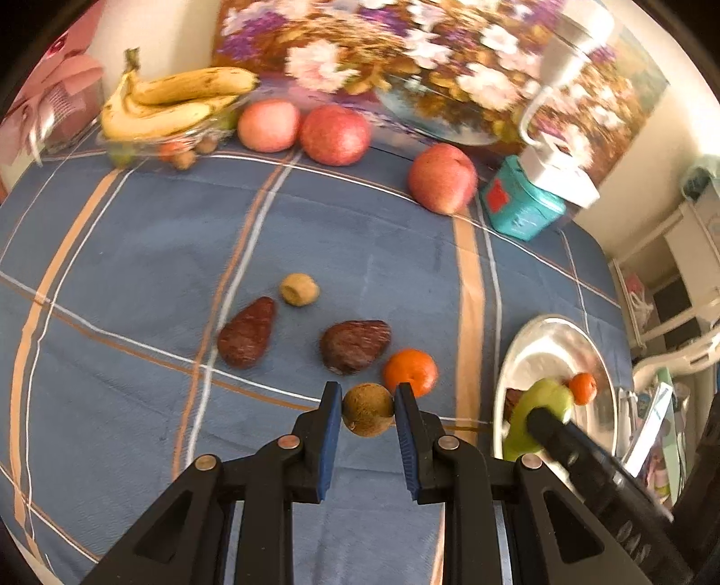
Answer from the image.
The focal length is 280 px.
Q1. In terms of distance to the camera, which is greater: the brown kiwi at pixel 368,410 or the small kiwi at pixel 299,289? Answer in a sentence.
A1. Between the brown kiwi at pixel 368,410 and the small kiwi at pixel 299,289, the greater distance from the camera belongs to the small kiwi.

Q2. Set the gripper width for the small kiwi at pixel 299,289: how wide is it? In inches, please. Round it. Answer in a sentence.
A2. A gripper closing on the small kiwi at pixel 299,289 needs an opening of about 1 inch.

Q3. What depth would a depth sensor at the camera report for the teal tin? In inches, please. Round it. Answer in a sentence.
A3. The teal tin has a depth from the camera of 10 inches.

